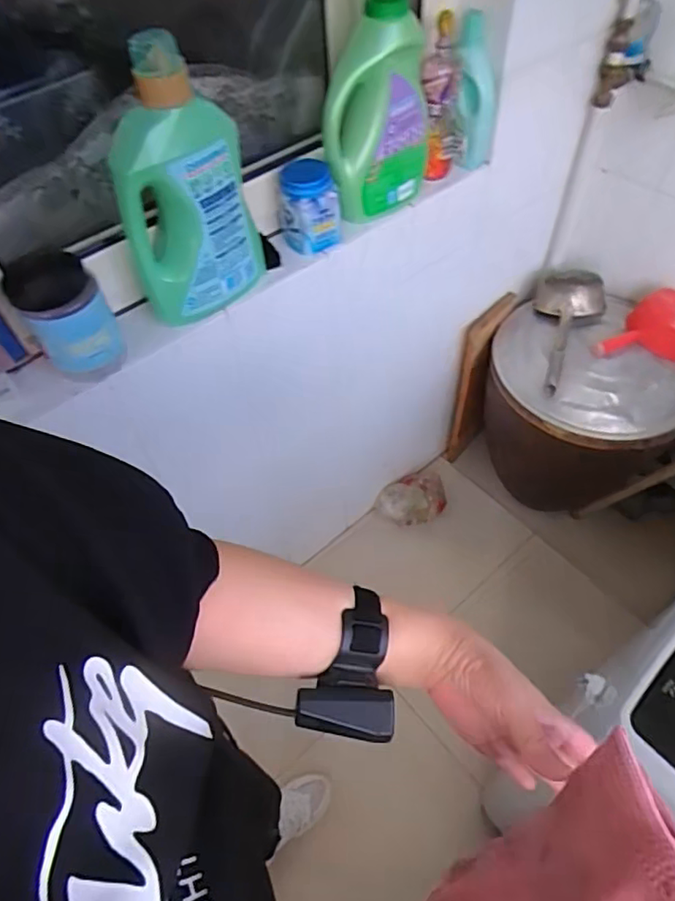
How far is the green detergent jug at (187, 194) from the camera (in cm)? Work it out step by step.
Edges: (148, 29), (209, 316)
Physical size: about 37.9 cm
Size in the image = sqrt((209 - 148)^2 + (316 - 29)^2) = 293 px
Focal length: about 570 px
Distance = focal length * physical size / size in the image = 570 * 37.9 / 293 = 73.7 cm
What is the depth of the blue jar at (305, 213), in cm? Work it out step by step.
Edges: (302, 158), (313, 255)
Physical size: about 15.8 cm
Size in the image = sqrt((313 - 302)^2 + (255 - 158)^2) = 98 px
Distance = focal length * physical size / size in the image = 570 * 15.8 / 98 = 91.9 cm
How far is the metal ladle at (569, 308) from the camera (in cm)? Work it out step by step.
Edges: (538, 279), (554, 394)
Physical size: about 27.5 cm
Size in the image = sqrt((554 - 538)^2 + (394 - 279)^2) = 116 px
Distance = focal length * physical size / size in the image = 570 * 27.5 / 116 = 135.1 cm
